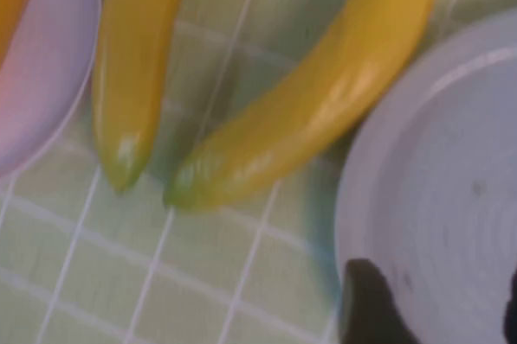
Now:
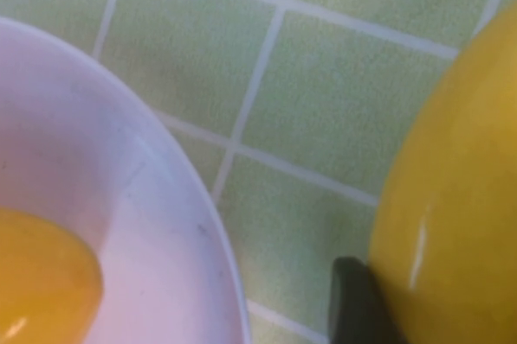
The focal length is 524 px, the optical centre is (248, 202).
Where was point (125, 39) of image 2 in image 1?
out of view
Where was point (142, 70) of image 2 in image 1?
out of view
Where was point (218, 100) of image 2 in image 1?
out of view
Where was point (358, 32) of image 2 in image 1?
out of view
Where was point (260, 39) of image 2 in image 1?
out of view
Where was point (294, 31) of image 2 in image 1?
out of view
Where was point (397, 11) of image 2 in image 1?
out of view
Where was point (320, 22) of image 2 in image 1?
out of view
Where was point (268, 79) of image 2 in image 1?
out of view
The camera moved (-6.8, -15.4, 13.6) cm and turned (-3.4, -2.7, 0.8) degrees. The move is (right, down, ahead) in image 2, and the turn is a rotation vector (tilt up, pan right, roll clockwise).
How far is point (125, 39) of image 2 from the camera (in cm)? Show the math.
Match in image 1: out of view, so can't triangulate
Depth ≈ 17.1 cm
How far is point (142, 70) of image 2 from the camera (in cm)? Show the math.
Match in image 1: out of view, so can't triangulate
Depth ≈ 17.0 cm
